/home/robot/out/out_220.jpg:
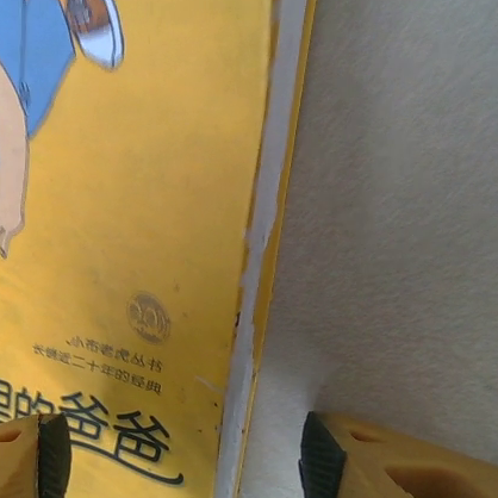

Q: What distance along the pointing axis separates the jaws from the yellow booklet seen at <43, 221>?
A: ~0.014 m.
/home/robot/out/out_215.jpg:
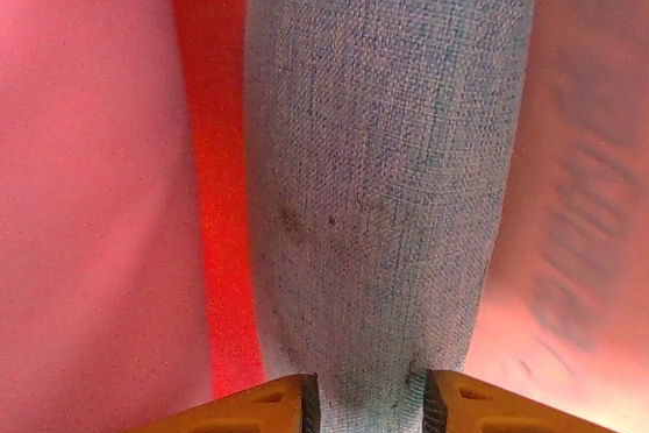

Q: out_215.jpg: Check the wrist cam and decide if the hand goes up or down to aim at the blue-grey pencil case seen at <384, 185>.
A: Up.
